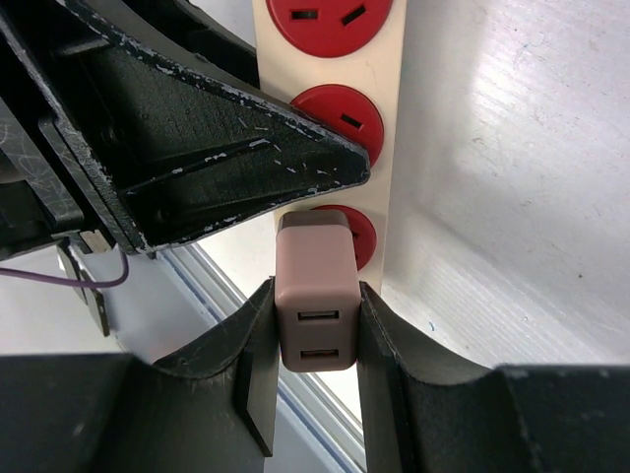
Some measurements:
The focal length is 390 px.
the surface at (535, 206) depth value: 5.7 in
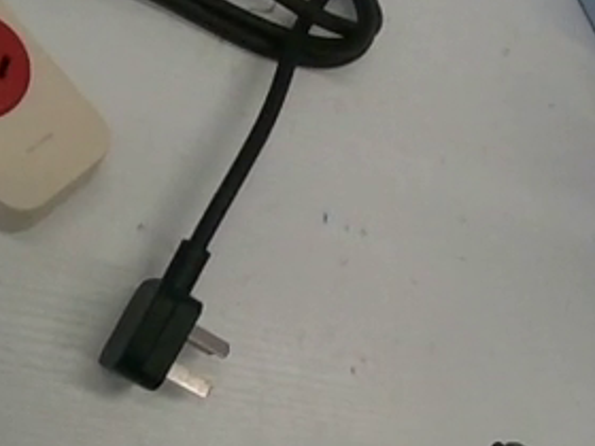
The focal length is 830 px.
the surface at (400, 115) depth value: 14.5 in
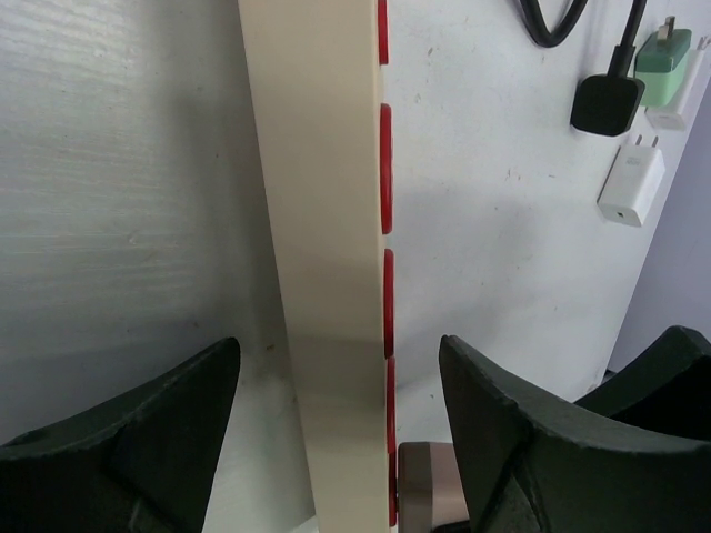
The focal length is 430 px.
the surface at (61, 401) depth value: 4.6 in
